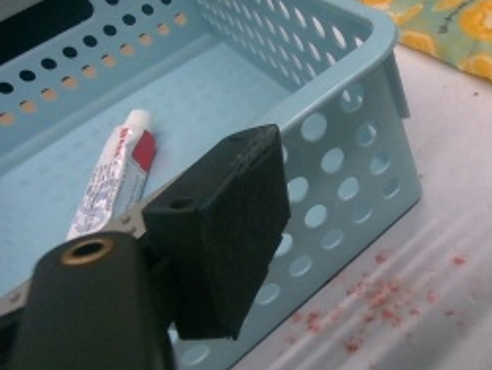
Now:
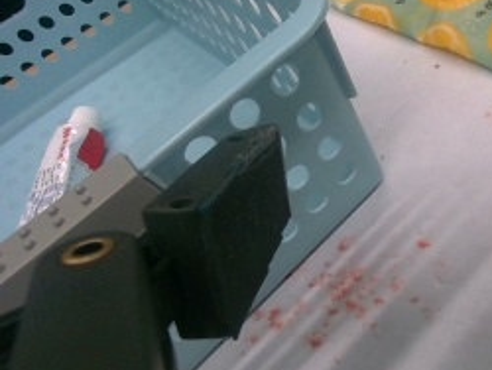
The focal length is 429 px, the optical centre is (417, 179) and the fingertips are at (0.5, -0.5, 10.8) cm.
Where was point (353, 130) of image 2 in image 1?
[401, 149]
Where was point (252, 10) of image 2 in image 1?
[316, 32]
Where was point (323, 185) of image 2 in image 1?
[370, 198]
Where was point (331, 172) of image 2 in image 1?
[378, 186]
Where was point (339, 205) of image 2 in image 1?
[381, 218]
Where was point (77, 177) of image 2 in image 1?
[130, 174]
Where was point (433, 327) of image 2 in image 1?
[467, 340]
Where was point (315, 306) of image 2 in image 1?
[352, 312]
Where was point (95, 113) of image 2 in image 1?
[149, 116]
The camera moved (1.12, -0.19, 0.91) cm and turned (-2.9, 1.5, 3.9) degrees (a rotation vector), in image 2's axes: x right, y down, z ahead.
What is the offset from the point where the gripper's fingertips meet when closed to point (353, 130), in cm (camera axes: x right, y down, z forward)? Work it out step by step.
In image 1: (401, 149)
Lens distortion: small
Corrected for the turn = (401, 149) rotated by (2.9, -1.5, -3.9) degrees = (387, 129)
Parallax in x = 387 − 353 = 34 px
Pixels from centre = 387 − 417 = -30 px
Depth = (focal length × move right − pixels from centre × move ahead) ÷ parallax = (429 × 1.12 − (-30) × 0.91) ÷ 34 = (480.48 − (-27.3)) ÷ 34 = 507.78 ÷ 34 = 14.9 cm
Right of the camera = (x − centre x) × depth ÷ focal length = (353 − 417) × 14.9 ÷ 429 = -2.2 cm
Down from the camera = (y − centre y) × depth ÷ focal length = (130 − 179) × 14.9 ÷ 429 = -1.7 cm
From the fingertips = (right, down, depth) − fingertips = (-2.2, -1.7, 14.9) − (0.5, -0.5, 10.8) = (-2.7, -1.2, 4.1) cm
Would closing now pinch that exact spot? no
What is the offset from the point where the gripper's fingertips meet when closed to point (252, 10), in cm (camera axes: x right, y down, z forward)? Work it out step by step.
In image 1: (316, 32)
Lens distortion: small
Corrected for the turn = (316, 32) rotated by (2.9, -1.5, -3.9) degrees = (291, 14)
Parallax in x = 291 − 252 = 39 px
Pixels from centre = 291 − 417 = -126 px
Depth = (focal length × move right − pixels from centre × move ahead) ÷ parallax = (429 × 1.12 − (-126) × 0.91) ÷ 39 = (480.48 − (-114.66)) ÷ 39 = 595.14 ÷ 39 = 15.3 cm
Right of the camera = (x − centre x) × depth ÷ focal length = (252 − 417) × 15.3 ÷ 429 = -5.9 cm
Down from the camera = (y − centre y) × depth ÷ focal length = (10 − 179) × 15.3 ÷ 429 = -6.0 cm
From the fingertips = (right, down, depth) − fingertips = (-5.9, -6.0, 15.3) − (0.5, -0.5, 10.8) = (-6.4, -5.5, 4.5) cm
Would closing now pinch that exact spot? no
